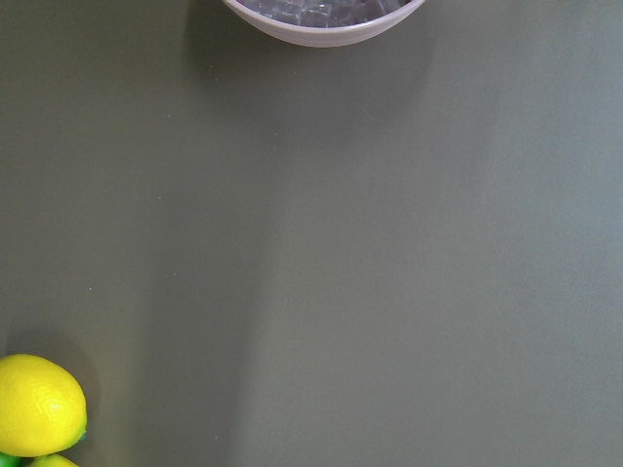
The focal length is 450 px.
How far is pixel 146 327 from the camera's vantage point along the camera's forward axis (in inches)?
14.64

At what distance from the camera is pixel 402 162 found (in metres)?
0.368

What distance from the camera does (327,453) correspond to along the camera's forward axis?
0.370 m

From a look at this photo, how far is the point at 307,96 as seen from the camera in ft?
1.213

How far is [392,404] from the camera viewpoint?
0.369 metres

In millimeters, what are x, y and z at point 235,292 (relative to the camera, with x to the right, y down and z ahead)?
(-64, 50, 371)

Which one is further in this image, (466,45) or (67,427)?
(466,45)

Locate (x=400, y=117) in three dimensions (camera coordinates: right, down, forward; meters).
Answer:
(0.072, -0.094, 0.368)

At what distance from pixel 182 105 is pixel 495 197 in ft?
0.878

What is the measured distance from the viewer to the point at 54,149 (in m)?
0.373

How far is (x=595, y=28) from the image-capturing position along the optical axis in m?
0.366

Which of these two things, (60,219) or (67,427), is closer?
(67,427)

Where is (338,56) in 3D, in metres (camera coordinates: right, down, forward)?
(0.021, -0.144, 0.369)

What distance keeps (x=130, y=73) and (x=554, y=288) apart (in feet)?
1.279

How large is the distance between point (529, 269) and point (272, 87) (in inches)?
10.14

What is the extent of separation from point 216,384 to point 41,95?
0.920 ft

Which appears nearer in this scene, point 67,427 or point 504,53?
point 67,427

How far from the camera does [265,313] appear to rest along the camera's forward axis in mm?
371

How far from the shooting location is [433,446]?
36.8 centimetres

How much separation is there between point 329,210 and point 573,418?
0.861ft

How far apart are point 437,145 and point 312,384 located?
22.1cm
